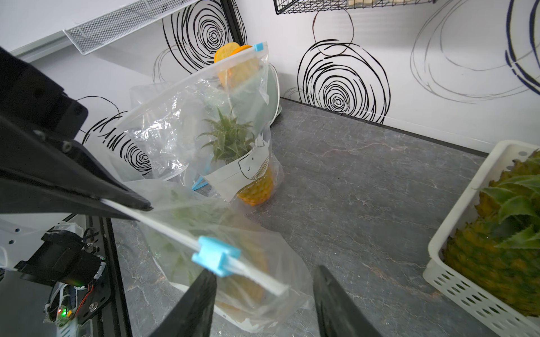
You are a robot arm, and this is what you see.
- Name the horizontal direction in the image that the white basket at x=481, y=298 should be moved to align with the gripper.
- Left.
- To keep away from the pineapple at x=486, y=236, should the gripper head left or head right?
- Left.
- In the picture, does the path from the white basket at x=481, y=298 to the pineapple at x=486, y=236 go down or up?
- Up.
